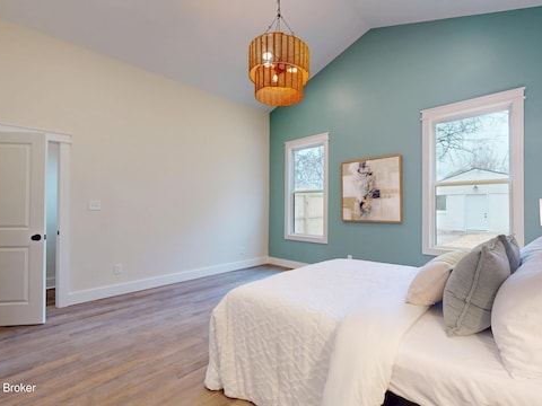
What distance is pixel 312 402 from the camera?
142cm

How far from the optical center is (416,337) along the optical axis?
4.00 feet

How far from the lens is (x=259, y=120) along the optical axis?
565 centimetres

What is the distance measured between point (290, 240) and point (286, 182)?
3.60ft

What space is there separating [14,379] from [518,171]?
15.6 feet

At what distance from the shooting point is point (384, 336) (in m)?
1.19

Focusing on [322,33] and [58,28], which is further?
[322,33]

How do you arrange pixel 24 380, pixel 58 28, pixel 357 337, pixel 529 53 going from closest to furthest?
pixel 357 337 → pixel 24 380 → pixel 529 53 → pixel 58 28

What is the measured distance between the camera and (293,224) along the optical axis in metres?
5.47

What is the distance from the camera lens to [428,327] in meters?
1.29

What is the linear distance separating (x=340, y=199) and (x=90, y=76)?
3773 mm

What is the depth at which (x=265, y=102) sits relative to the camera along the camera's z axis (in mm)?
2841

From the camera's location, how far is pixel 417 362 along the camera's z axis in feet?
3.64

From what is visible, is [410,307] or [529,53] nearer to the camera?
[410,307]

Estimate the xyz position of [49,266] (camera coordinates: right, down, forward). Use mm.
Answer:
(-3368, 975, 4724)

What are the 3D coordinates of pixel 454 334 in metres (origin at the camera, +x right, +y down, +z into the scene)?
(0.78, 0.56, 1.20)

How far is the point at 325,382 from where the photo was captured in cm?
129

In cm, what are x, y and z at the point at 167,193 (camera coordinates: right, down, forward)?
(-152, -14, 448)

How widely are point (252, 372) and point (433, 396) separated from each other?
101 cm

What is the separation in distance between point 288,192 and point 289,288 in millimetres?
3706

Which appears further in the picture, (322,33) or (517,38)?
(322,33)

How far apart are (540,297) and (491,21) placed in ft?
11.8

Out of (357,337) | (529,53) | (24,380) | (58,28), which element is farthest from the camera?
(58,28)
